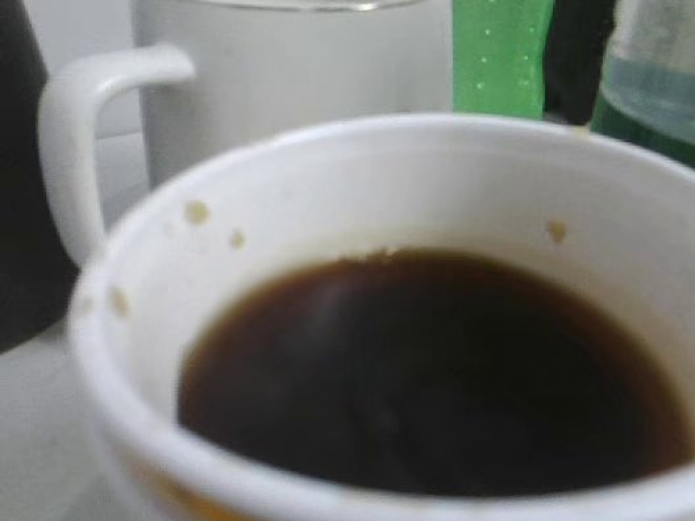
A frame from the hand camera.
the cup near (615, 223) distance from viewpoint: 3.7 in
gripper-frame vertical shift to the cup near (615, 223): up by 2.0 in
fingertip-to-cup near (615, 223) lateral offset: right by 1.0 in
